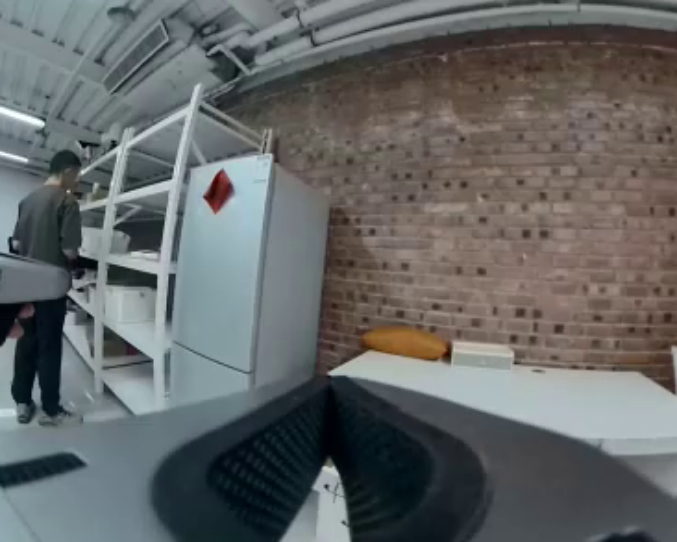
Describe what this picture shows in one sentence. A wide-angle view past a dark gripper shows a room with a brick wall, a white table, a pale refrigerator with a red diamond-shaped decoration, and a person standing beside white metal shelves.
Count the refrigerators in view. One refrigerator.
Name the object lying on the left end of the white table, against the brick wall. It is an orange-brown, cushion-like object with a rounded, elongated shape.
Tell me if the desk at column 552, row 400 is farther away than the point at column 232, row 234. nope
